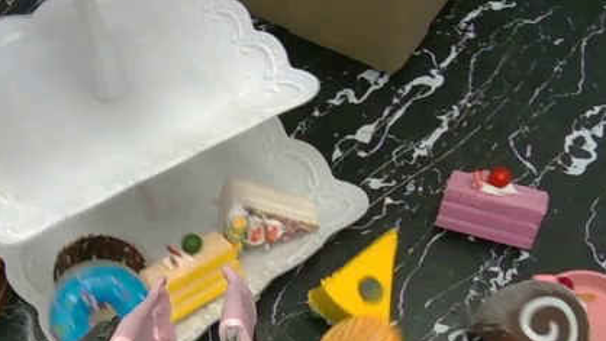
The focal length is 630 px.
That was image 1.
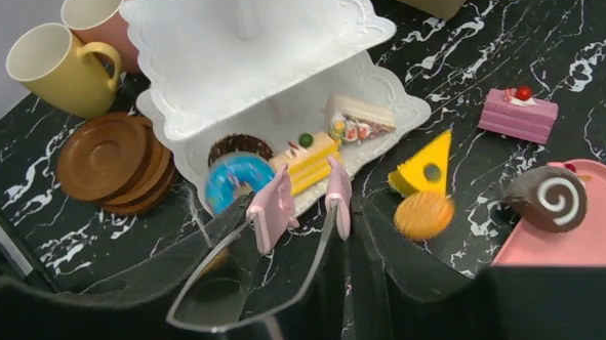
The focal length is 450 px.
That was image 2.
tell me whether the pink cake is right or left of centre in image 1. right
